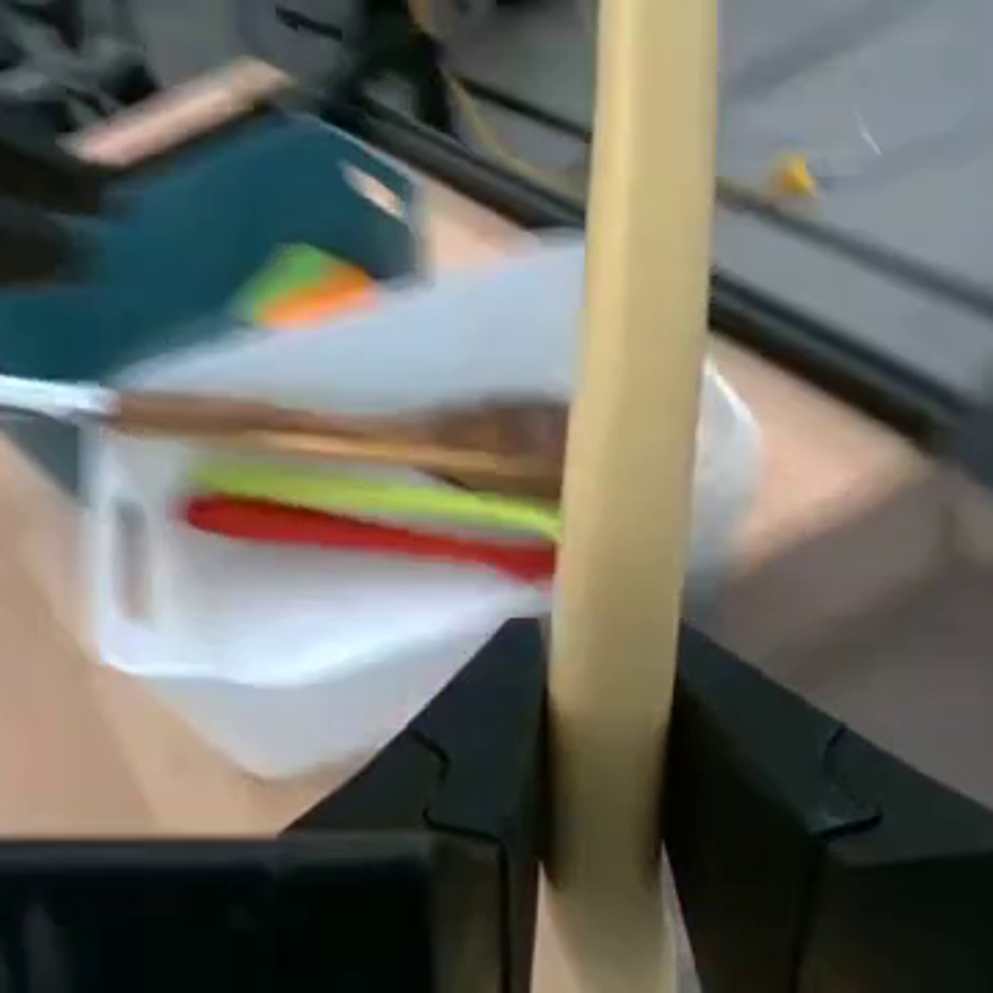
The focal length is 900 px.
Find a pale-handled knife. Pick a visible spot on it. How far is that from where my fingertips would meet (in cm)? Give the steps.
Where the fingertips would meet: pixel (586, 651), depth ≈ 10.9 cm
Pale-handled knife: pixel (633, 415), depth ≈ 7.9 cm
Forward = object depth - fingertip depth = 7.9 - 10.9 = -3.0 cm
Right of the fingertips ≈ 0.1 cm
Down from the fingertips ≈ -2.6 cm
Straight-line distance = sqrt(forward^2 + right^2 + down^2) = sqrt((-3.0)^2 + 0.1^2 + (-2.6)^2) = 4.0 cm
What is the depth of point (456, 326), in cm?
33.8
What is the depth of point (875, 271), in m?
1.82
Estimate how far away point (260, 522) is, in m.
0.33
